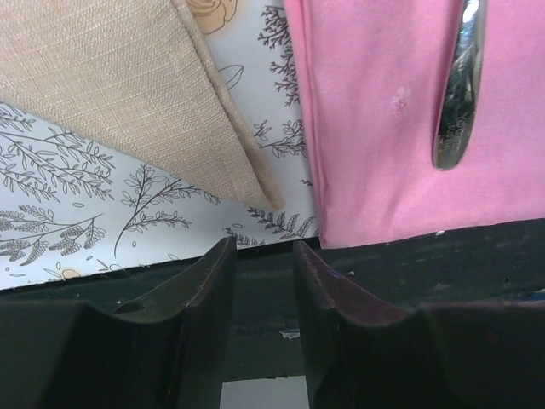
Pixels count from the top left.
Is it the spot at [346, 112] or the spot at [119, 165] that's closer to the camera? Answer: The spot at [346, 112] is closest.
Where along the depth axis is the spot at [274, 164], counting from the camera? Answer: Depth: 149 millimeters.
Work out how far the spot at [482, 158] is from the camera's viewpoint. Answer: The camera is 139 millimeters from the spot at [482, 158].
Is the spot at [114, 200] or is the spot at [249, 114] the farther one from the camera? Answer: The spot at [114, 200] is farther.
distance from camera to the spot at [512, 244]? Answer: 174 millimeters from the camera.
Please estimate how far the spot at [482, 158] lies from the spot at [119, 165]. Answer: Just about 158 millimeters.
